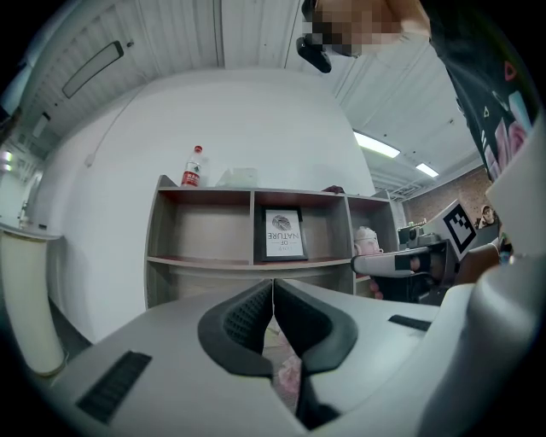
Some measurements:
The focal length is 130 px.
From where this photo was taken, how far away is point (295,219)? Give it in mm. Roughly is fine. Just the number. 477
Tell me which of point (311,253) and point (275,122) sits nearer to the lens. point (311,253)
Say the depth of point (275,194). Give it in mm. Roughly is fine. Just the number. 381
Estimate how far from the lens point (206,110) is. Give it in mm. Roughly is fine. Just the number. 596
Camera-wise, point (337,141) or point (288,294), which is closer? point (288,294)
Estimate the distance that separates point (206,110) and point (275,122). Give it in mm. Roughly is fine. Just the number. 435
